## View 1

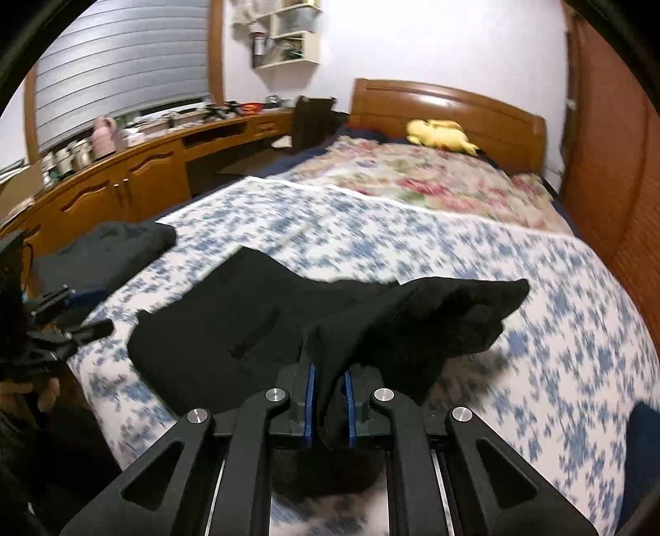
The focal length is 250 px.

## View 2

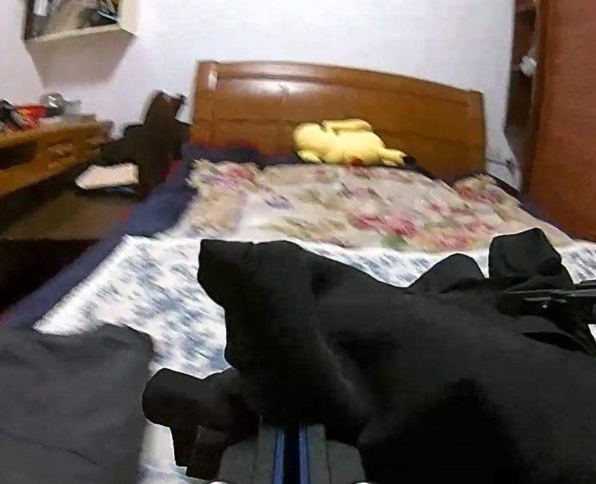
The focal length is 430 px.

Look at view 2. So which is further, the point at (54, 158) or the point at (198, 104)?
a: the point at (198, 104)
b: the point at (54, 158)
a
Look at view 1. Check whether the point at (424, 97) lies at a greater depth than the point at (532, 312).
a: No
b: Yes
b
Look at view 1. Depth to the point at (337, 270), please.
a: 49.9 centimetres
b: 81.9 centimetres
a
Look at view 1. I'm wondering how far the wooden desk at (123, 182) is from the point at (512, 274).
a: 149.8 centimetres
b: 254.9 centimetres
a
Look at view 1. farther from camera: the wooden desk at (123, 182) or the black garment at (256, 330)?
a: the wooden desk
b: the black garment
a
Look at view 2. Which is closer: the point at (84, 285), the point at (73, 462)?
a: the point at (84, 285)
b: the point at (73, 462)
b
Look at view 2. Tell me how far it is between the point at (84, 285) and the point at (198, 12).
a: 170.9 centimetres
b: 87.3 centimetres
a
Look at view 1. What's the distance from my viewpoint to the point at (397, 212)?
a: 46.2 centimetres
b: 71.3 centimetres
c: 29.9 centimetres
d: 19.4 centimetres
b
